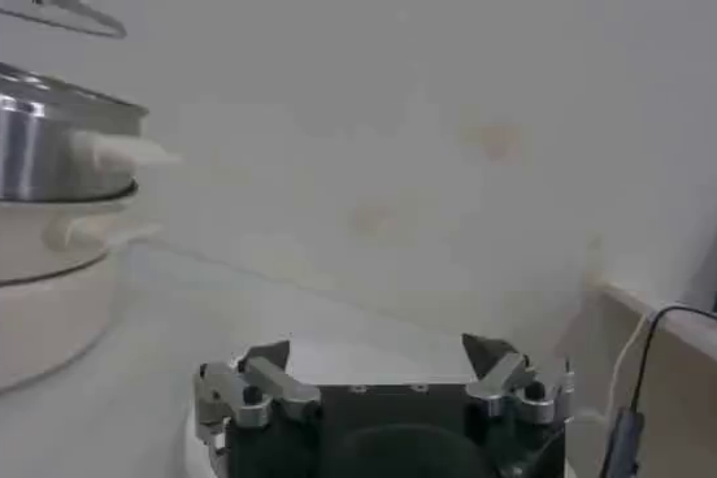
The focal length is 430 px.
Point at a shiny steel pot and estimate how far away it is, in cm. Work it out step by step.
Position in the image: (18, 144)
Opposite edges: (39, 201), (43, 75)
Apparent size = √((43 - 39)² + (201 - 75)²) = 126 px
True size ≈ 7.9 cm
Depth = focal length · true size / apparent size = 430 · 7.9 / 126 = 27.0 cm
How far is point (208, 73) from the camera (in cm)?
62.3
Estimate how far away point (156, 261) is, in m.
0.631
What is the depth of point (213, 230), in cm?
67.8
